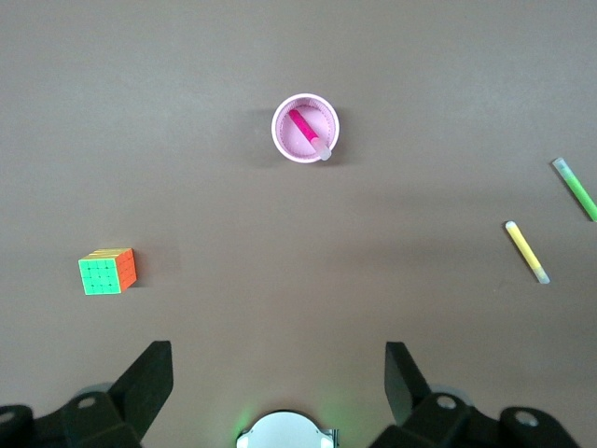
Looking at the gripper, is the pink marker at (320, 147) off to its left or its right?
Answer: right
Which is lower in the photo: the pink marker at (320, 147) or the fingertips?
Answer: the fingertips
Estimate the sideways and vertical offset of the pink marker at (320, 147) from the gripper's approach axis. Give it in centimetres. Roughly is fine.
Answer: right: 4; up: 14
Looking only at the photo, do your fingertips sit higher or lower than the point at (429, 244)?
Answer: lower
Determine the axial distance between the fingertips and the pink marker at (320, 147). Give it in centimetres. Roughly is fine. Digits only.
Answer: 33
